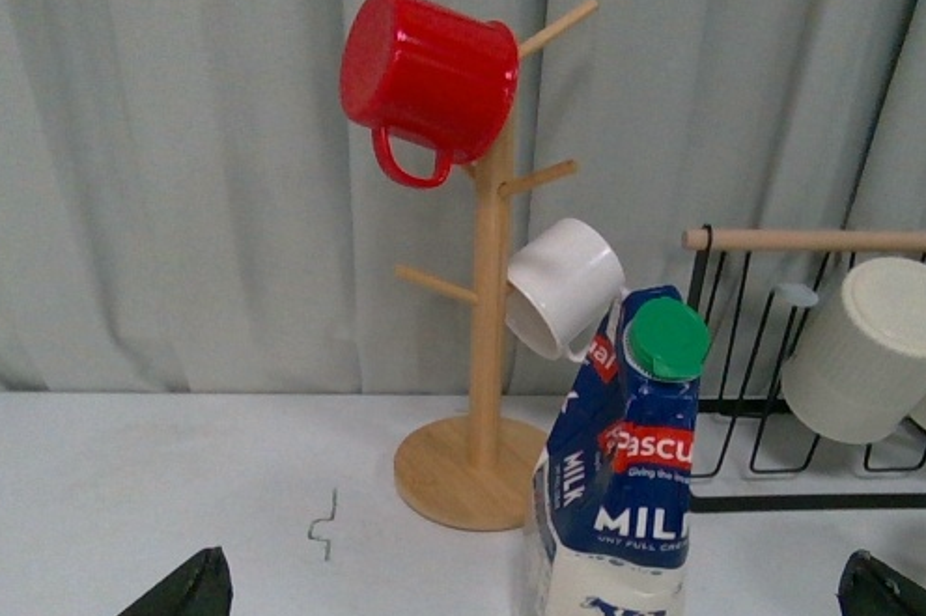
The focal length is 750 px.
### Find the left/right offset of the cap relative to the tips of the gripper. Measure in cm. Say it as you would aloud.
Right by seven centimetres.

### Distance, please: fingertips to the cup at (874, 350). Measure in cm. Say it as you would aloud.
Thirty-nine centimetres.

### Still short of the red mug after the jaws advance 43 centimetres straight ahead?
No.

### Forward gap along the tool axis between gripper tips and the cap? Measure in cm. Say it as you would aloud.
Eighteen centimetres.

### Should the TCP slide left or right to align with the red mug?
Left.

### Up or down relative to the camera picture to get the arm pointing at the red mug?
Up.

